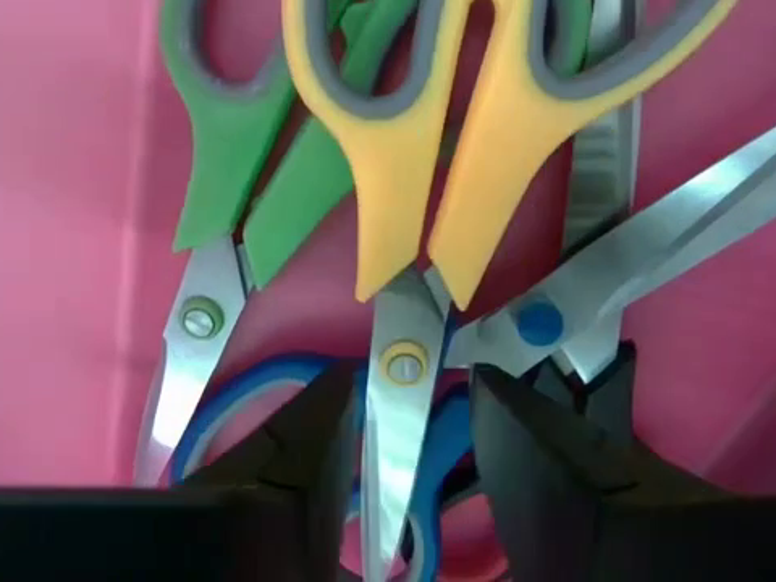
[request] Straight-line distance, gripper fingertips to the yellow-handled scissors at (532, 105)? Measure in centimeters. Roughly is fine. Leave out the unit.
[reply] 6
